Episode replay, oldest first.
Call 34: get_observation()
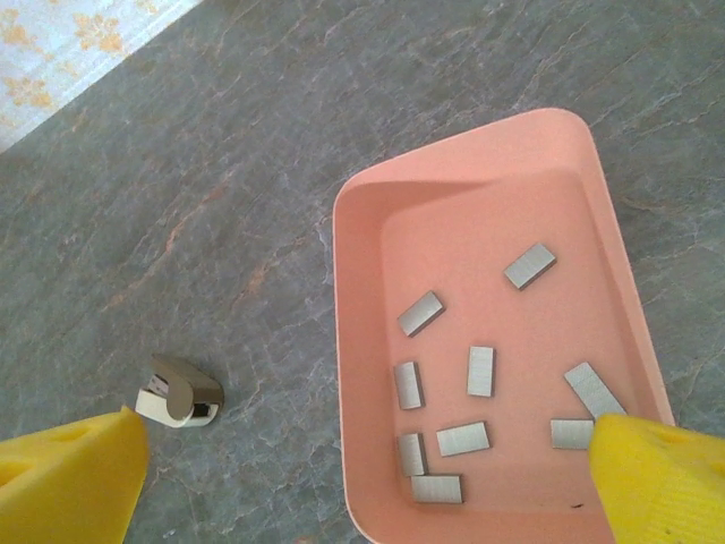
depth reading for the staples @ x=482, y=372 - 21.8 cm
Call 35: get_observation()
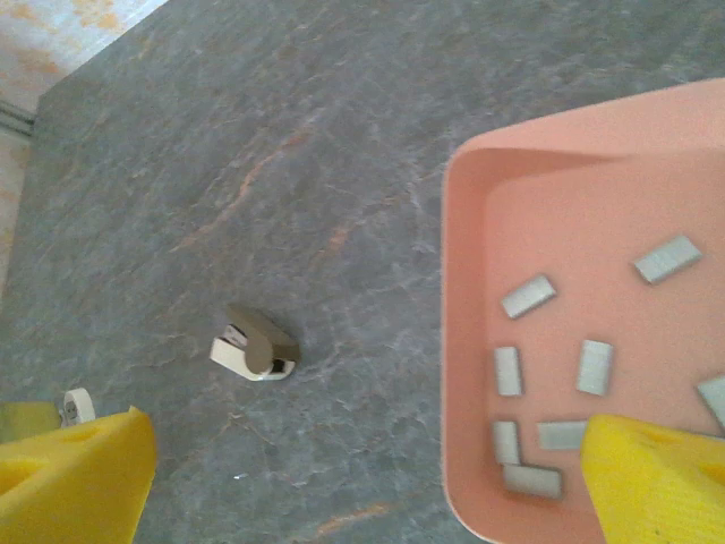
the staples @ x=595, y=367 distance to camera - 20.2 cm
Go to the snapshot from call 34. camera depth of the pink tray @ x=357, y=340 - 23.0 cm
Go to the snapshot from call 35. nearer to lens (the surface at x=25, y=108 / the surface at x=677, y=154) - The surface at x=677, y=154
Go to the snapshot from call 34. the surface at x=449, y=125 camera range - 27.6 cm
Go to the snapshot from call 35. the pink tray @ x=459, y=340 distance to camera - 21.2 cm
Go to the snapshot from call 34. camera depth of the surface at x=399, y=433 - 23.4 cm
